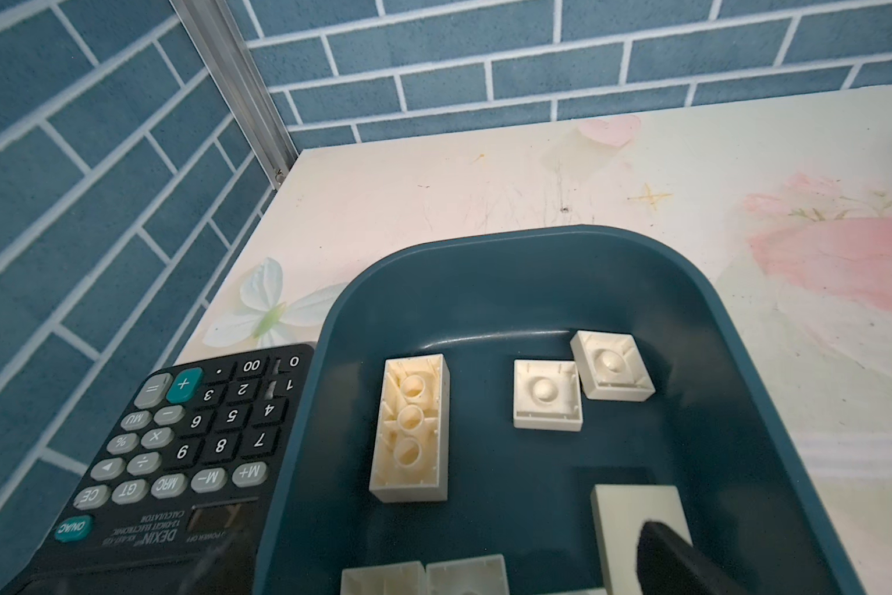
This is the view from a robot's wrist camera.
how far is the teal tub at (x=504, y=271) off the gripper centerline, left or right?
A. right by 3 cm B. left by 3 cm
A
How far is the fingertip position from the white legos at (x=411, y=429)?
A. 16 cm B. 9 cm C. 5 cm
B
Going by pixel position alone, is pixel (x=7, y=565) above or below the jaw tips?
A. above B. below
B
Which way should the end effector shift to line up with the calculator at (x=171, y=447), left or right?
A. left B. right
A
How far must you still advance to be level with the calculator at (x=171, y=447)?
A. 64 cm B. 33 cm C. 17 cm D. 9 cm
D
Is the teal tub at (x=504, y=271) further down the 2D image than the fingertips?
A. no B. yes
A
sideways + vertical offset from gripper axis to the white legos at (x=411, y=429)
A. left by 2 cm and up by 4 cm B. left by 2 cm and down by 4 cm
B
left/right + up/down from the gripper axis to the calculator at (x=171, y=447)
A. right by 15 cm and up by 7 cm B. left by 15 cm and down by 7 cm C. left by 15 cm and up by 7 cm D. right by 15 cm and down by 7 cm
B
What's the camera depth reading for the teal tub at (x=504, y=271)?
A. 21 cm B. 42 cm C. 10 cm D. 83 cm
A
